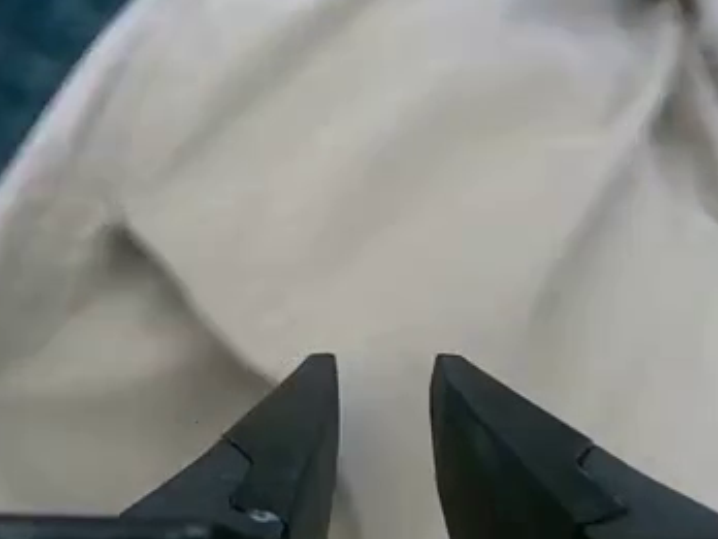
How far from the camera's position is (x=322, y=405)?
0.09 meters

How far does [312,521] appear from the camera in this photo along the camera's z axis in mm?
75

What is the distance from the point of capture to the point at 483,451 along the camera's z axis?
7.9 cm

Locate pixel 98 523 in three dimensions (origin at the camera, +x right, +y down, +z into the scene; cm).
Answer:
(-1.4, 1.4, 3.5)

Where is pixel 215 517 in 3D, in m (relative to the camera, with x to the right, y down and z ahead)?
(-0.013, 0.022, 0.057)

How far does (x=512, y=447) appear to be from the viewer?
0.242ft

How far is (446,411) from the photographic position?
94mm

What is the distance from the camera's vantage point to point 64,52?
23.7cm

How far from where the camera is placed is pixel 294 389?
9.0 cm

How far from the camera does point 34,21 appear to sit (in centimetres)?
24.1

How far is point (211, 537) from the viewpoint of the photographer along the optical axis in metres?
0.03
